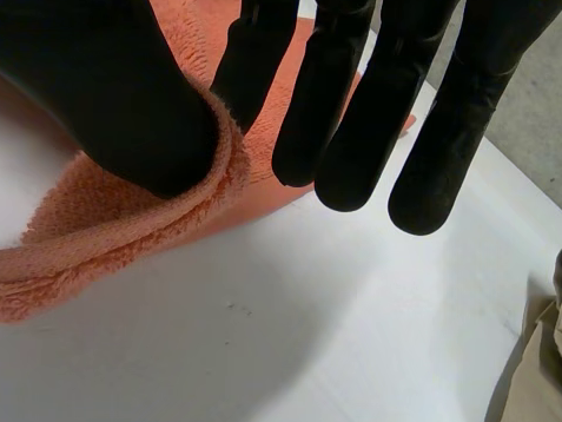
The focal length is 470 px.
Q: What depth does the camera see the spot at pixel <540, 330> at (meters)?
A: 0.261 meters.
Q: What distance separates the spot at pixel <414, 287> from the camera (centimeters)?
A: 25.0 centimeters.
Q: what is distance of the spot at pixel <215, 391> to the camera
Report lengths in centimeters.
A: 14.5 centimeters.
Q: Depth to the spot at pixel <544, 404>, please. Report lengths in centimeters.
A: 21.2 centimeters.
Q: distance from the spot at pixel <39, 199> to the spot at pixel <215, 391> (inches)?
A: 3.5 inches.
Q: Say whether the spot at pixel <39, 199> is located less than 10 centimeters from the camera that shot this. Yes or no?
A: No.
